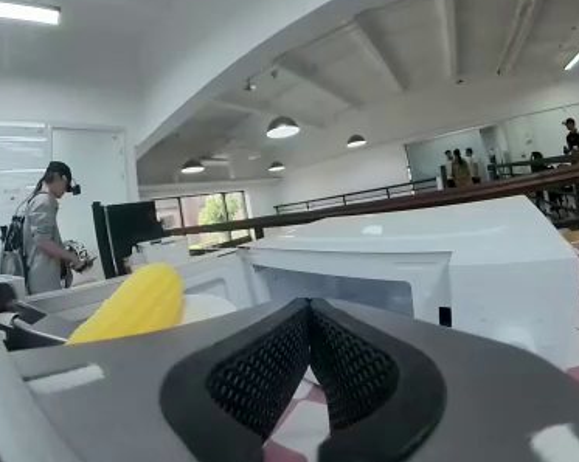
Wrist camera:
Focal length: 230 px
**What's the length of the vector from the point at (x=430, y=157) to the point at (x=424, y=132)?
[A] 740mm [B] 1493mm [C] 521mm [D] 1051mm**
[C] 521mm

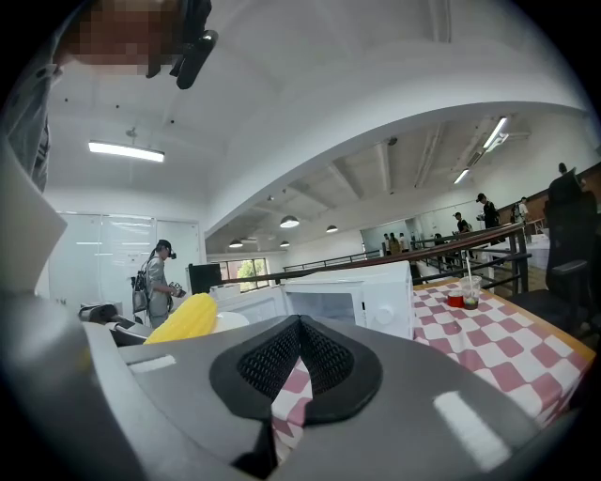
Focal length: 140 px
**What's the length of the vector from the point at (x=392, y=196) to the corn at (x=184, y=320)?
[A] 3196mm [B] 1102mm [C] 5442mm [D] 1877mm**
[C] 5442mm

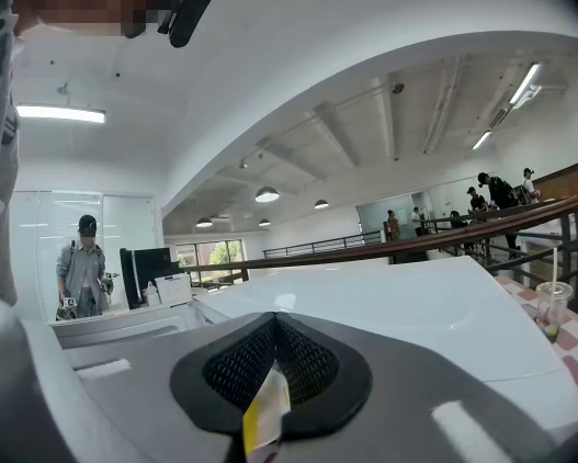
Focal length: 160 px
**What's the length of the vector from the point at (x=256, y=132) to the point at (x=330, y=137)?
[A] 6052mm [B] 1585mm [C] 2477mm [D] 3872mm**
[C] 2477mm

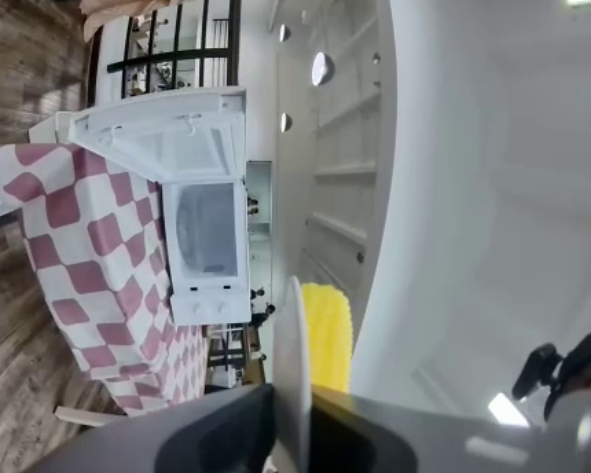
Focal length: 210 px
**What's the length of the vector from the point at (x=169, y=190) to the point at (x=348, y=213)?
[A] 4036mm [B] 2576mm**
[A] 4036mm

